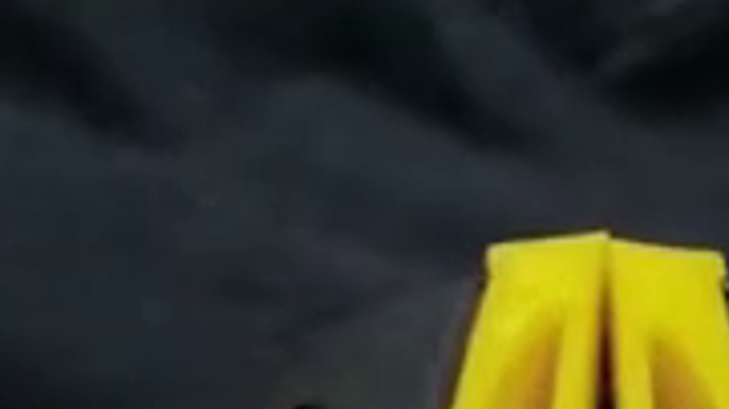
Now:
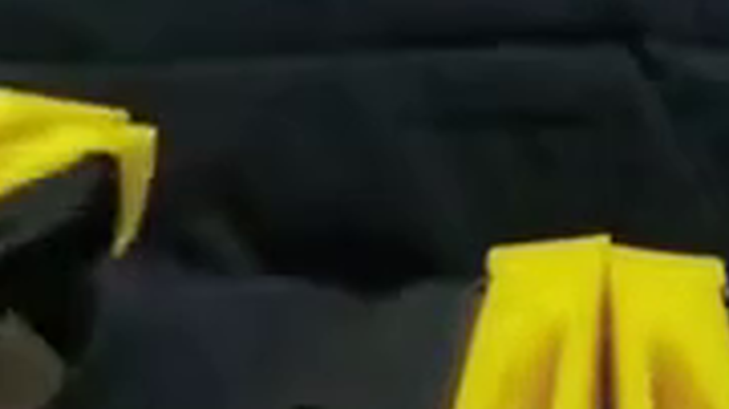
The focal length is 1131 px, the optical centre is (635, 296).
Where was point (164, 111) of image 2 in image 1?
out of view
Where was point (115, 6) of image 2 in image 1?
out of view
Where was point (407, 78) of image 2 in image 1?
out of view
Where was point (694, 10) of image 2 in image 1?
out of view
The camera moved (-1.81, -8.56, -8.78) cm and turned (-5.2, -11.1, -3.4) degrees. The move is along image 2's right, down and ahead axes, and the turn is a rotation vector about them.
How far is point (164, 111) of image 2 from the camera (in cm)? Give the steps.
Match in image 1: out of view, so can't triangulate
Depth ≈ 39.7 cm
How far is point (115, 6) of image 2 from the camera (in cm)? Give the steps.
Match in image 1: out of view, so can't triangulate
Depth ≈ 40.5 cm
